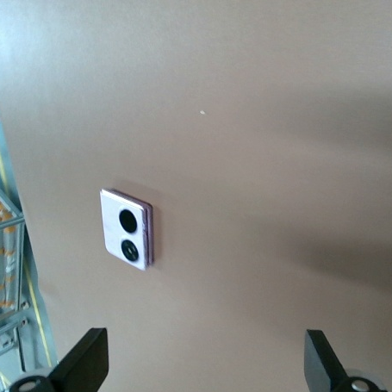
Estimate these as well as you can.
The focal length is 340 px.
end effector to the small lilac-white phone at pixel 127,229 axial: 9.2 in
lateral move to align with the small lilac-white phone at pixel 127,229: Left: 4.3 in
